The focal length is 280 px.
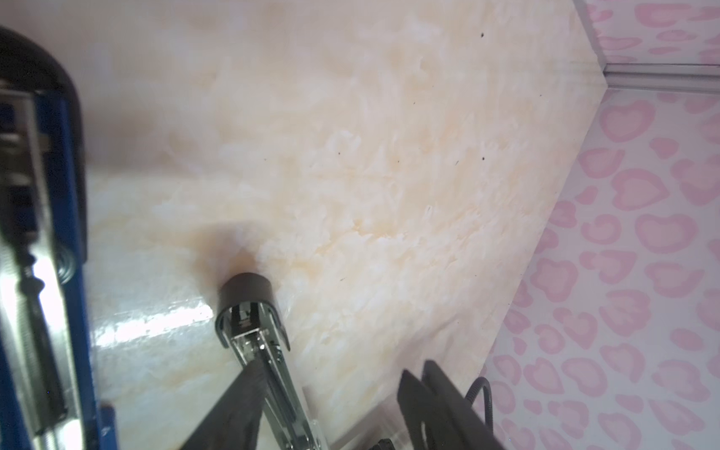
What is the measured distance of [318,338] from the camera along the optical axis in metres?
0.214

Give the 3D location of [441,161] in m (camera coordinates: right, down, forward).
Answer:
(0.068, -0.050, 0.241)

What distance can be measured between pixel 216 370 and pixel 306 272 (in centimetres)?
7.1

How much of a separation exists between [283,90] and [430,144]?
0.130 metres

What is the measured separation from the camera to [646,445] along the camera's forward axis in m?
0.577

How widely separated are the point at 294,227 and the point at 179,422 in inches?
4.73

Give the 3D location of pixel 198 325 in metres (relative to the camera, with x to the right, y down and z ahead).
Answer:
(-0.083, 0.048, 0.141)

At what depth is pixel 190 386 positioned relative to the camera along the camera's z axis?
15.1 cm

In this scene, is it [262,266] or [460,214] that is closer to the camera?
[262,266]

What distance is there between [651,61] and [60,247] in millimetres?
740

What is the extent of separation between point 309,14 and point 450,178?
7.11 inches

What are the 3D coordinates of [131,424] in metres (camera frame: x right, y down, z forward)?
(-0.113, 0.092, 0.136)

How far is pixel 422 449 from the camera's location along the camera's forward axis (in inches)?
3.60

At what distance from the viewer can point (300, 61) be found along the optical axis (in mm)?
126

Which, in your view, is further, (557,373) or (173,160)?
(557,373)

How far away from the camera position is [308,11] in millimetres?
120

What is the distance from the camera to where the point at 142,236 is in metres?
0.108

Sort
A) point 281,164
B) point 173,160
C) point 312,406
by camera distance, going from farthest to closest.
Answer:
point 312,406 → point 281,164 → point 173,160

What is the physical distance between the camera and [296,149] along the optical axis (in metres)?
0.141

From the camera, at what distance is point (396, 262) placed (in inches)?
9.91

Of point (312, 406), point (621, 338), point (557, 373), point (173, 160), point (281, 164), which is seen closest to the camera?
point (173, 160)

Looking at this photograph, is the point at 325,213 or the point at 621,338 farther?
the point at 621,338

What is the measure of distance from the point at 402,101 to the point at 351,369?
221 millimetres
